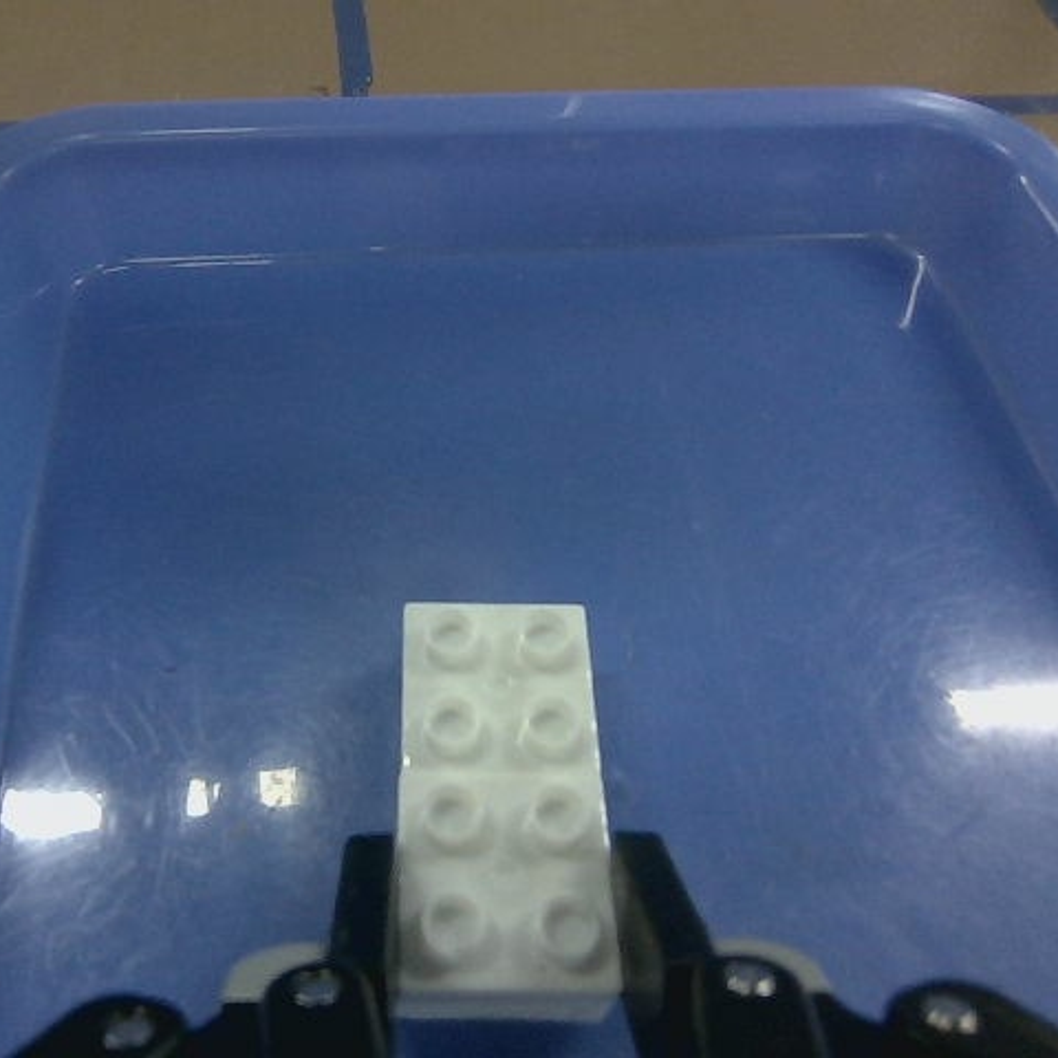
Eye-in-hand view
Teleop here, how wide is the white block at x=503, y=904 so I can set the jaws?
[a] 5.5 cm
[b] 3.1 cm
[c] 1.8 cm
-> b
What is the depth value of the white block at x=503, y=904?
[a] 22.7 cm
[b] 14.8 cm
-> b
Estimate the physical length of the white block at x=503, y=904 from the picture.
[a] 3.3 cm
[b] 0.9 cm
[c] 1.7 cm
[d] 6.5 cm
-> d
